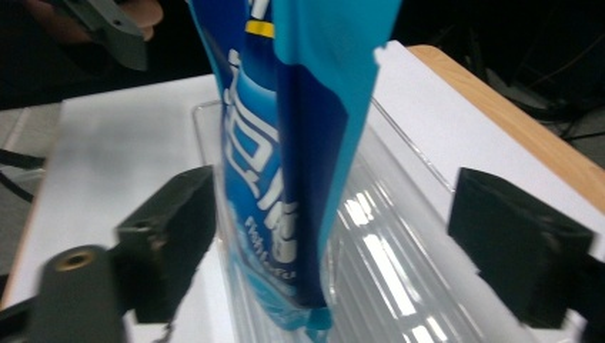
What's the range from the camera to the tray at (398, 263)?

Looks like 25.5 centimetres.

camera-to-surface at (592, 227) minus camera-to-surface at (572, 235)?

Looks like 21.1 centimetres.

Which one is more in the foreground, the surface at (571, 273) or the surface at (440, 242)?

The surface at (571, 273) is the nearer one.

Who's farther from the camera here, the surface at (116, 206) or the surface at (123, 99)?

the surface at (123, 99)

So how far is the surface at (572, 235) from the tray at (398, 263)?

approx 20.5 centimetres

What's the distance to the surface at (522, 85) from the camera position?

135.7 centimetres from the camera.

